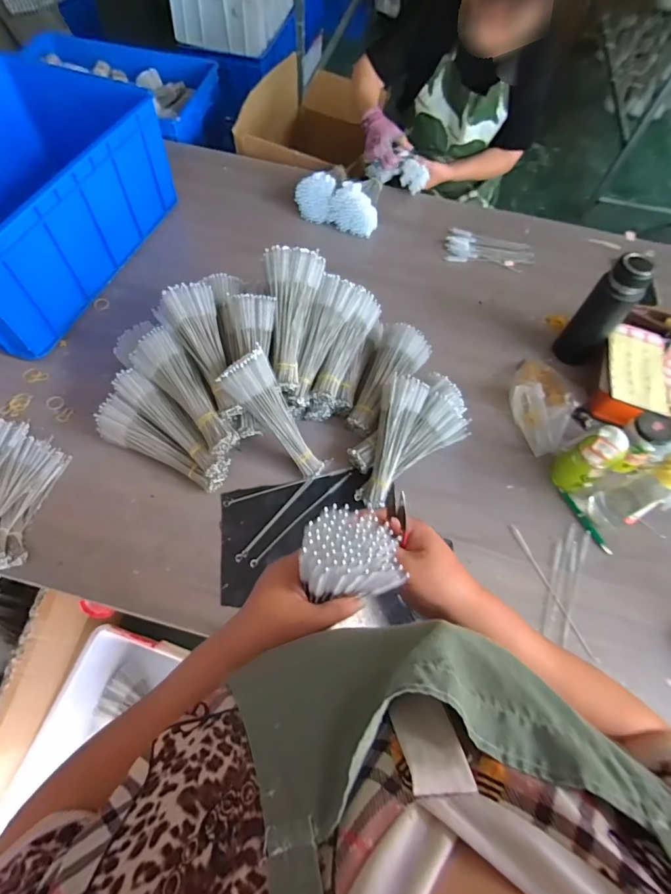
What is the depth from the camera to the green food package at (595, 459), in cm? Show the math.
Edges: (553, 484), (625, 433)
Real span across the line of sight ≈ 15.2 cm
Apparent span = √((625 - 553)² + (484 - 433)²) = 88 px
Focal length ≈ 440 px
Distance from the camera = focal length · real span / apparent span = 440 · 15.2 / 88 = 76.0 cm
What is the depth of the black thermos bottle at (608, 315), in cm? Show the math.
Edges: (648, 257), (560, 361)
Real span across the line of sight ≈ 26.8 cm
Apparent span = √((648 - 560)² + (361 - 257)²) = 136 px
Distance from the camera = focal length · real span / apparent span = 440 · 26.8 / 136 = 86.7 cm
